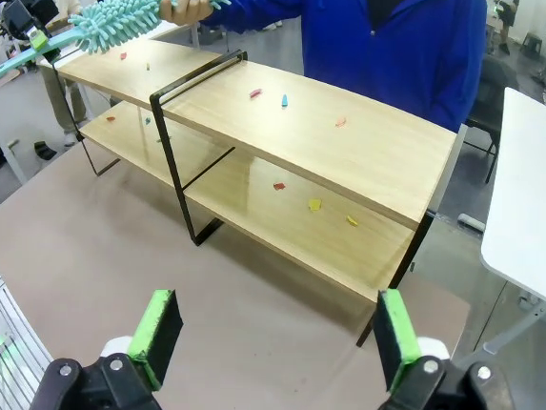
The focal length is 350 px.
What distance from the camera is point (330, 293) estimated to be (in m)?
0.656

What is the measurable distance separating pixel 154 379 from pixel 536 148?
1412mm

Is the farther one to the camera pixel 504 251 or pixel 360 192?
pixel 504 251

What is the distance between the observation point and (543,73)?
3333 mm

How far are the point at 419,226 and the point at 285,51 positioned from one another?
3274mm

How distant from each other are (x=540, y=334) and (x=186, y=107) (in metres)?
1.936

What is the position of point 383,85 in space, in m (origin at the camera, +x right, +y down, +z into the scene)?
(0.232, -0.251, 0.667)

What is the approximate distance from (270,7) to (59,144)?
2306 millimetres

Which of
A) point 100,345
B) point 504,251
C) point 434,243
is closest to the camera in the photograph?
point 100,345

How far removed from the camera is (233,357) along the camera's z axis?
1.869 feet

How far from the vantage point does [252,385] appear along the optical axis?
0.532m

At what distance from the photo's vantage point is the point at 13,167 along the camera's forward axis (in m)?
1.708

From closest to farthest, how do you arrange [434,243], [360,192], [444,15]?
[360,192]
[444,15]
[434,243]

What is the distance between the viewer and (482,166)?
2091 millimetres

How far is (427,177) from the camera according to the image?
0.382 meters

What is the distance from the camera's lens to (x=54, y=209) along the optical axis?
81.4 cm

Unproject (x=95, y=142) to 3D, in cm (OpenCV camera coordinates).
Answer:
(-42.9, -15.3, 75.0)

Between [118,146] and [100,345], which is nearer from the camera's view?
[100,345]

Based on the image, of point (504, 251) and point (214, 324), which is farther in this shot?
point (504, 251)

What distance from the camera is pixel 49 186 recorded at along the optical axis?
87.7 centimetres

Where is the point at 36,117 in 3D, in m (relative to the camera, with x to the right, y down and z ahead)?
(-2.193, -0.825, 2.602)

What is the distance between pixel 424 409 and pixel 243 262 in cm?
64.3

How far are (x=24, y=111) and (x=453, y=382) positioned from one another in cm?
380.1
